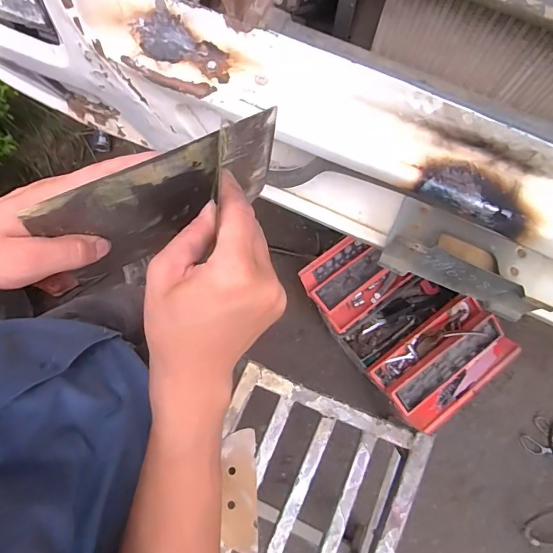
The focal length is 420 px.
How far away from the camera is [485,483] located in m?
1.45

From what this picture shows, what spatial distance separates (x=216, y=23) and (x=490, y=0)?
1.158 feet

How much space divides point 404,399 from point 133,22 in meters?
1.24

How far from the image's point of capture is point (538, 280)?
2.718 feet

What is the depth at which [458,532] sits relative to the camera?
1399 mm

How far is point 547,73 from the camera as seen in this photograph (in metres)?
0.57

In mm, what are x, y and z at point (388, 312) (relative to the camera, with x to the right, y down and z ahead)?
(400, 128, 1512)

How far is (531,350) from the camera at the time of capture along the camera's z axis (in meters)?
1.51

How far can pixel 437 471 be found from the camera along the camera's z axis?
4.527 feet

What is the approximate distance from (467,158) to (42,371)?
0.60m

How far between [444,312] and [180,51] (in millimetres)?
1173

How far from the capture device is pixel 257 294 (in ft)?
0.81

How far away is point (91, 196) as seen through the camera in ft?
0.91

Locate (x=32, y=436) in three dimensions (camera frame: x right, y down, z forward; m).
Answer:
(-0.174, 0.114, 0.301)

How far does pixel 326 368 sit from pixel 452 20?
1198mm

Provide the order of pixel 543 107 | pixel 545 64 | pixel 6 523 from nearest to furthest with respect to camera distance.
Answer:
pixel 6 523
pixel 545 64
pixel 543 107

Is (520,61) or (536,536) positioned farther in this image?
(536,536)

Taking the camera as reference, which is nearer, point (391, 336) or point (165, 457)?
point (165, 457)

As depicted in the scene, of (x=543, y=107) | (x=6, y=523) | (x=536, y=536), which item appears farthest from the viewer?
(x=536, y=536)

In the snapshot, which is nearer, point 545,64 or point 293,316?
point 545,64

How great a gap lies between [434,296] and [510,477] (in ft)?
2.15

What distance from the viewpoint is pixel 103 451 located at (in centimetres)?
36.1

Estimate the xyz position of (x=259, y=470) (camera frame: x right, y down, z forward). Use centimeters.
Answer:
(-2.4, 26.4, 57.4)
